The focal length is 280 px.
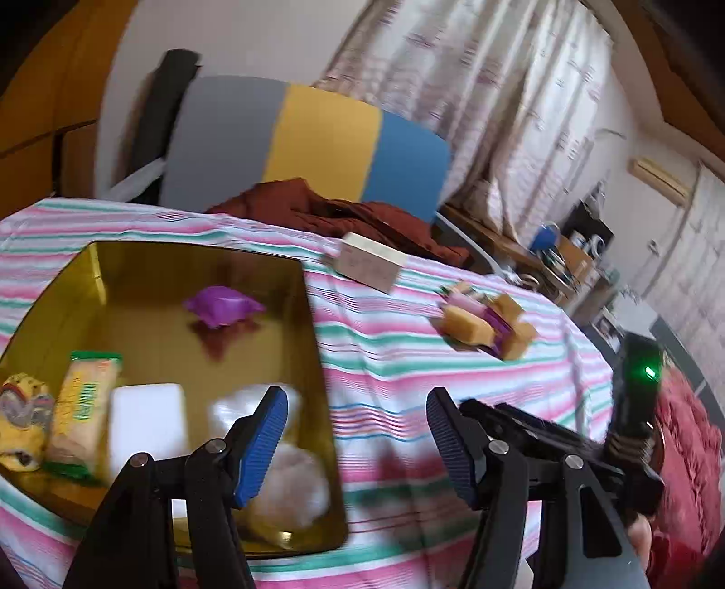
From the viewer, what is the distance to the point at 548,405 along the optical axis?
1.115ft

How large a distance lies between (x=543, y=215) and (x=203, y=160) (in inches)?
79.66

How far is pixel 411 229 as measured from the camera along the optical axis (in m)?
0.70

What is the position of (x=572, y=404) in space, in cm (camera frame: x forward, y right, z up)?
(36.2, 37.9, -15.4)

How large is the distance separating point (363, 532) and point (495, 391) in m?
0.25

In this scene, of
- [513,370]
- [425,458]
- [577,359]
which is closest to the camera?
[425,458]

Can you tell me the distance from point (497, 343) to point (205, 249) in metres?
0.41

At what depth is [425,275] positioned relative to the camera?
528mm

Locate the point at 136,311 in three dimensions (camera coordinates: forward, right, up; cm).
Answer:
(22.3, -22.7, 0.5)

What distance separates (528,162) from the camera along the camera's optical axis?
120.6cm

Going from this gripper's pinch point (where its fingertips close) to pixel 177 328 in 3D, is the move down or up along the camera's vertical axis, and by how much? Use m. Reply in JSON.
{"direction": "up", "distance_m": 0.023}

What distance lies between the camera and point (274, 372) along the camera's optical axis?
23.8 centimetres

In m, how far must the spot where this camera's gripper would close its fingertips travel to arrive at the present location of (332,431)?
0.04

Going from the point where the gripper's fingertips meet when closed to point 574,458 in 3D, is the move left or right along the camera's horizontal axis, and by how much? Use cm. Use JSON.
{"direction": "right", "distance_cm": 7.1}

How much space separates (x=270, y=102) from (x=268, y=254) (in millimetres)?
823

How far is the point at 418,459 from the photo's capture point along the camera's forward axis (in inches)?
8.39

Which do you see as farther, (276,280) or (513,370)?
(513,370)

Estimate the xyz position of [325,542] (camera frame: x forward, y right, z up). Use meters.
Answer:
(0.111, -0.016, -0.119)

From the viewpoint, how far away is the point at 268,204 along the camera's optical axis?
0.55 metres

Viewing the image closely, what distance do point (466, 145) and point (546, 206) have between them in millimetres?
889

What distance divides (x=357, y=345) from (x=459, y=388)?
0.429 feet

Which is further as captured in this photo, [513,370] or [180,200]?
[180,200]

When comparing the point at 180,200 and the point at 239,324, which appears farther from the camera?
the point at 180,200

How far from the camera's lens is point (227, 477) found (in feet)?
0.21

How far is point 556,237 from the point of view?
70.95 inches

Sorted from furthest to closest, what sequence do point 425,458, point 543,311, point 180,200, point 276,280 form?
point 180,200
point 543,311
point 276,280
point 425,458

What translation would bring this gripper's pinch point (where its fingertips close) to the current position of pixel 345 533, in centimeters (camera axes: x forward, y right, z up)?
(-2.1, -0.5, -7.4)
